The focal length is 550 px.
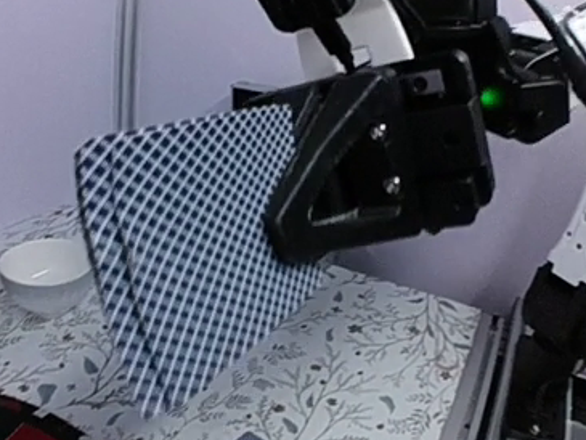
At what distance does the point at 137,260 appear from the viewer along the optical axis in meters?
0.112

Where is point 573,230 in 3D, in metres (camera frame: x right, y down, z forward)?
(0.281, 0.012, 0.499)

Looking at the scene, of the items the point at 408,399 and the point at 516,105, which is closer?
the point at 516,105

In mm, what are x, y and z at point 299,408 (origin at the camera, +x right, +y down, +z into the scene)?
(7, 187, 523)

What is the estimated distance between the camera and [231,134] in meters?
0.145

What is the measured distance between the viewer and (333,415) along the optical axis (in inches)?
20.38

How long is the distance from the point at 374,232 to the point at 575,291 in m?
0.400

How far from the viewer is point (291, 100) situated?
20.3 centimetres

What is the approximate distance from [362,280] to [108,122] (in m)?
0.546

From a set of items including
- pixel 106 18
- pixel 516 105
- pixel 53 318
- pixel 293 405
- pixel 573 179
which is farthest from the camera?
pixel 106 18

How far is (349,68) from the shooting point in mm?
219

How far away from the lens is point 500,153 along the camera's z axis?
2.412ft

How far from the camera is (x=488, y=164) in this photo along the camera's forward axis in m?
0.212

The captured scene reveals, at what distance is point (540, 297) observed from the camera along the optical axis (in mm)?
523

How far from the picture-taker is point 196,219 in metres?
0.130

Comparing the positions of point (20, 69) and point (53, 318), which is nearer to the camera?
point (53, 318)

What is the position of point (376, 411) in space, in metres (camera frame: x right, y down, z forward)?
(0.085, 0.194, 0.528)

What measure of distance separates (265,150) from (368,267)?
73.1cm

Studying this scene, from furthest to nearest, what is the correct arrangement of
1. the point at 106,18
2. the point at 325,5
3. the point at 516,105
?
1. the point at 106,18
2. the point at 516,105
3. the point at 325,5

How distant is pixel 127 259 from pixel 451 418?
0.508 meters

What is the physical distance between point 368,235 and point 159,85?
830 mm

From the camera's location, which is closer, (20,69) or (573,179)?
(573,179)

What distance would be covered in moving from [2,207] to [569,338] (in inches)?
31.66
